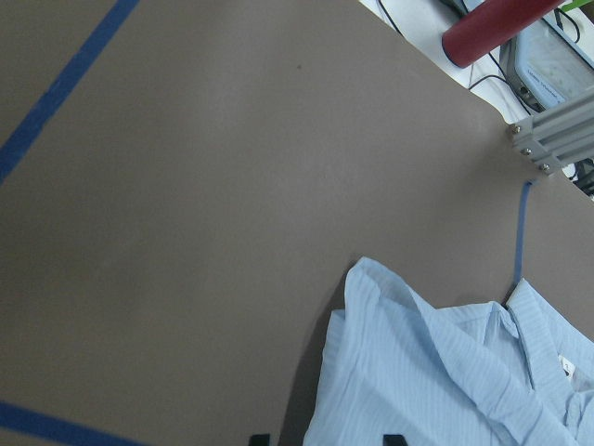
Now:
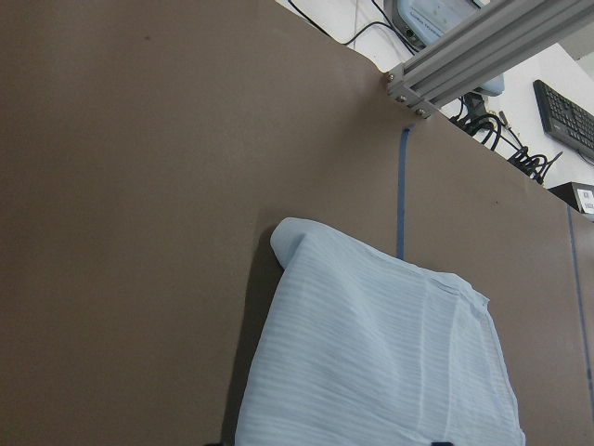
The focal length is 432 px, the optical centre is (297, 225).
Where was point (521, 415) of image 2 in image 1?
out of view
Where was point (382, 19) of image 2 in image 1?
[498, 73]
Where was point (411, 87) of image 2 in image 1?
[540, 141]
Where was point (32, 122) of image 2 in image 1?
[199, 131]
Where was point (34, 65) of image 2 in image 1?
[206, 80]
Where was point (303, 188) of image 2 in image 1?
[425, 227]
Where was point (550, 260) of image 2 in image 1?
out of view
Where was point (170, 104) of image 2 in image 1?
[313, 130]
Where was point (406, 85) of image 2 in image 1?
[534, 139]
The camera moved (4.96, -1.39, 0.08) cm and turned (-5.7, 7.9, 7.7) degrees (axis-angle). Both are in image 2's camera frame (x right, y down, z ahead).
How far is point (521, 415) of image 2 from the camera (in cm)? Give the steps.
Same point in image 1: out of view, so can't triangulate
Depth by eye ≈ 47.9 cm
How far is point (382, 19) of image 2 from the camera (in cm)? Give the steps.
Same point in image 1: (498, 73)
Lens distortion: small
Without the rotation = (498, 73) rotated by (5.7, -7.9, -7.7) degrees = (412, 10)
Shift in x = 412 − 382 = 30 px
Pixels from centre = 412 − 297 = 115 px
Depth = (focal length × move right − pixels from centre × move ahead) / shift = (432 × 4.96 − 115 × 0.08) / 30 = (2142.72 − 9.2) / 30 = 2133.52 / 30 = 71.1 cm
